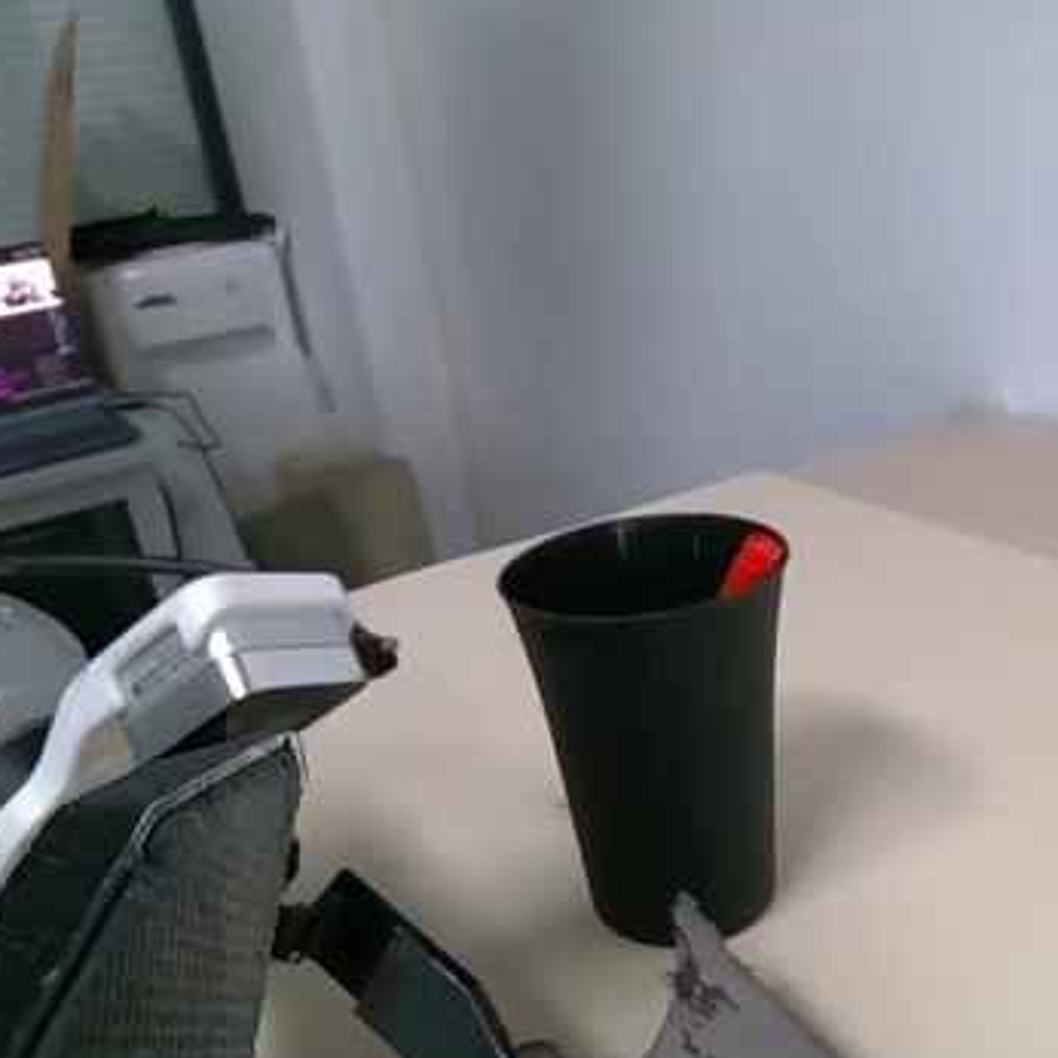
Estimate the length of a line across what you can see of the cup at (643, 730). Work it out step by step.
Real size ≈ 13.0 cm
Endpoints: (643, 518), (643, 943)
Size in the image = 943 − 518 = 425 px
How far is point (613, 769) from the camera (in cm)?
33.4
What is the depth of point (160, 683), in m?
0.24
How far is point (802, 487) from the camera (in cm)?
75.5
